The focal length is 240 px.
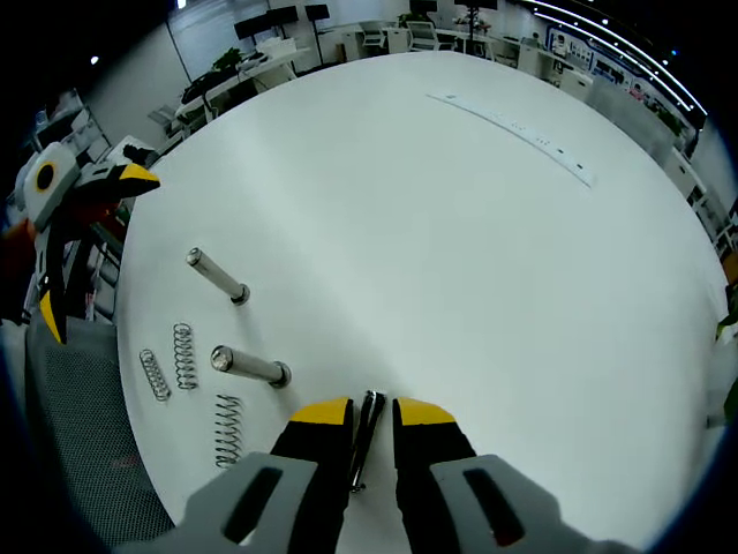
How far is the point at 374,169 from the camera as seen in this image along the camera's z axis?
0.714 feet

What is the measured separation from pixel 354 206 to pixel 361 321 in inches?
3.97

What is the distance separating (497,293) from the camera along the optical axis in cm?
14.7

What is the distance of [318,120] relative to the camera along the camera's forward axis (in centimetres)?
29.5

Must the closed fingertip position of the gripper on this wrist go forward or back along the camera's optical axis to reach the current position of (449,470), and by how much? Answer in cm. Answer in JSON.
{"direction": "back", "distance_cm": 7.3}

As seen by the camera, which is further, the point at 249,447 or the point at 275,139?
the point at 275,139

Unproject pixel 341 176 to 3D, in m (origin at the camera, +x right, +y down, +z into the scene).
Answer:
(-0.031, -0.107, 0.218)

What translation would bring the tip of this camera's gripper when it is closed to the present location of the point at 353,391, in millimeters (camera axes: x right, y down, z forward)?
(-16, -1, 5)

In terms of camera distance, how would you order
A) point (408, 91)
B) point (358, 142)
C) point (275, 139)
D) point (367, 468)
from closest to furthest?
point (367, 468)
point (358, 142)
point (275, 139)
point (408, 91)

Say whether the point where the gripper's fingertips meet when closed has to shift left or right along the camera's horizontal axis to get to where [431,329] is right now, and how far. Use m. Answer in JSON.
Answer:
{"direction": "right", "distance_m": 0.031}

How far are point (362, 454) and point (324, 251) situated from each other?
139mm

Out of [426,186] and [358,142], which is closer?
[426,186]

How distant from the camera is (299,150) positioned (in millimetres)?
255

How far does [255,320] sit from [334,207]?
113 mm

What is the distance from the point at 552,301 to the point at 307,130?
348mm

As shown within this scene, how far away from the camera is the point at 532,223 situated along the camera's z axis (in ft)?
0.560

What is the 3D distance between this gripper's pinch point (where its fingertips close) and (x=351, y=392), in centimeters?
1.8

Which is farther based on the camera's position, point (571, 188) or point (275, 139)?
point (275, 139)

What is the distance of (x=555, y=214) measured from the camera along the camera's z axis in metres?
0.173

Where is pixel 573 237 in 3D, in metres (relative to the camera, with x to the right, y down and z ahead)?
(0.179, -0.044, 0.160)

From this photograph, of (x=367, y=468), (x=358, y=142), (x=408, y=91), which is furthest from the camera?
(x=408, y=91)

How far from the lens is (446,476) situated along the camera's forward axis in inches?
1.96

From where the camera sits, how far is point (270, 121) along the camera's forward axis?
329mm

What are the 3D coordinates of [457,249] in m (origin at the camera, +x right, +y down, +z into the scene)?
(0.060, -0.026, 0.166)

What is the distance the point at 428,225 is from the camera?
0.585 ft

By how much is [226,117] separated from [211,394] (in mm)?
643

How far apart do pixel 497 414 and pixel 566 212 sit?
7.69 inches
